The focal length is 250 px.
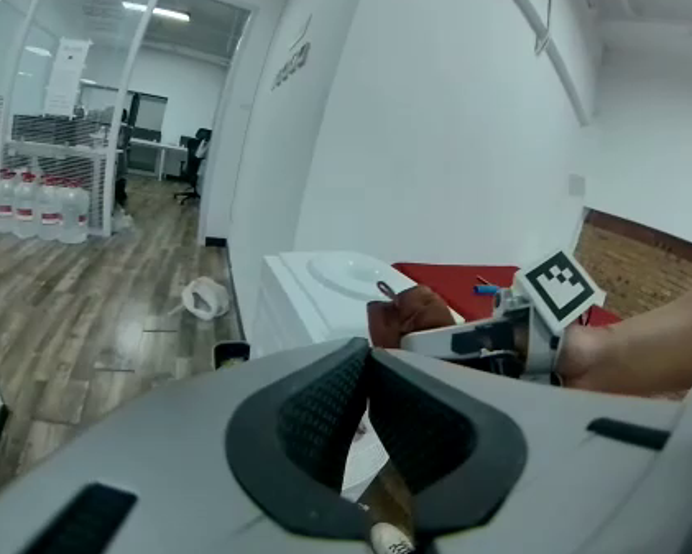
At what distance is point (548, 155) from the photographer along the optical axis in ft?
3.98

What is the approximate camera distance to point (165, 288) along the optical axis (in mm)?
1557

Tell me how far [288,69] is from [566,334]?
1337 millimetres

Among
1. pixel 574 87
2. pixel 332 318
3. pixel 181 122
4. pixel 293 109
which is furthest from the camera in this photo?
pixel 181 122

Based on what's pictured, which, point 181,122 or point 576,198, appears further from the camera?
point 181,122

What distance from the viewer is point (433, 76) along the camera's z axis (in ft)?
2.05

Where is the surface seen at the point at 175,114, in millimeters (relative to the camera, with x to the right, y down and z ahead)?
(-3576, -3133, 3861)

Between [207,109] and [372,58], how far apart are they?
5351 millimetres

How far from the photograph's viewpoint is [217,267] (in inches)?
80.48

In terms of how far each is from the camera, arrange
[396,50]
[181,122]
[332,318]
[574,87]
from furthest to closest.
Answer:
[181,122] → [574,87] → [396,50] → [332,318]

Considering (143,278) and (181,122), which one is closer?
(143,278)

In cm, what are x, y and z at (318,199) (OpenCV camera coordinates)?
(-7.9, -21.1, 66.0)

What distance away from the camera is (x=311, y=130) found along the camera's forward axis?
0.61m

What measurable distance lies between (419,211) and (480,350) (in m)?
0.74

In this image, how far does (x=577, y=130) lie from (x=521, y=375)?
2.48 meters

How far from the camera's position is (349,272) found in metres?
0.45

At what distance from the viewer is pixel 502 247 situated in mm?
1313

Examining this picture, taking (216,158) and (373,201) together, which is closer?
(373,201)

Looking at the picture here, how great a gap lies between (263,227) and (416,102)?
29.71 inches

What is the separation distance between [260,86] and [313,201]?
1.76 metres

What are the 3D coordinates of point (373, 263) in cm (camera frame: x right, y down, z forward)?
(5.6, -2.6, 50.0)

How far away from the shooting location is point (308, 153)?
61.8 centimetres

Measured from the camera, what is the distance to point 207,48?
320.0 cm
